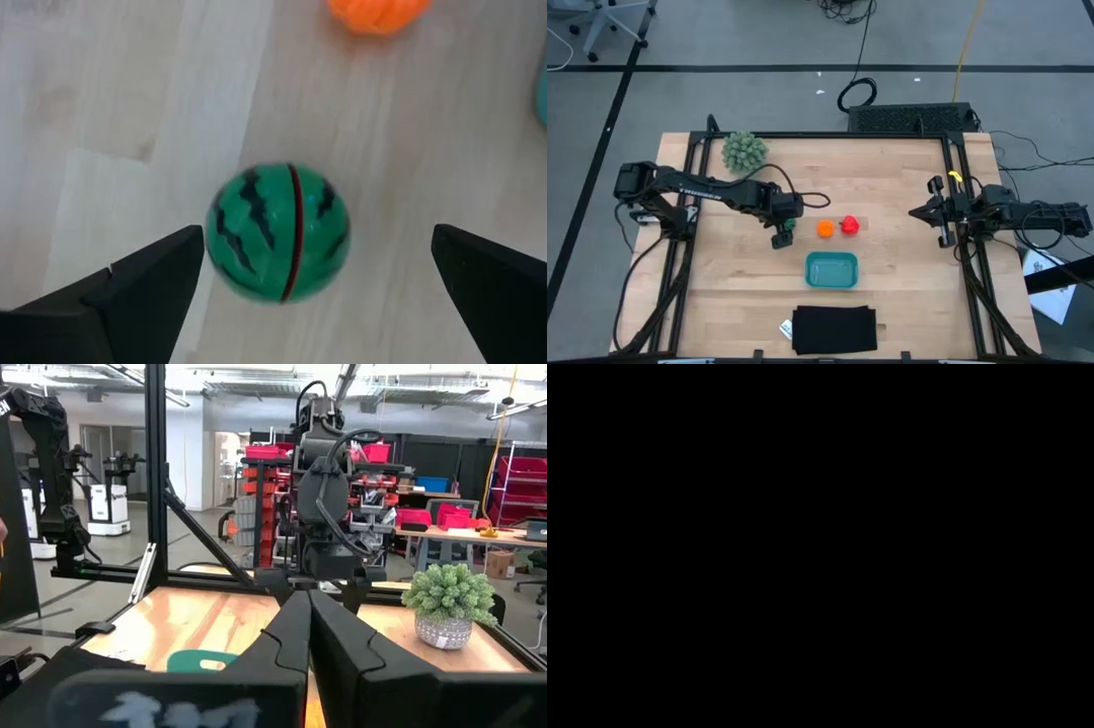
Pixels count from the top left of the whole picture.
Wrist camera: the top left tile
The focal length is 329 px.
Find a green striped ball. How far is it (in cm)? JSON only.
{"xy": [280, 232], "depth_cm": 11.8}
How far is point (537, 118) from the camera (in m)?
0.172
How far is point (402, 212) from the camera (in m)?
0.178
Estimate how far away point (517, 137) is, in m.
0.173
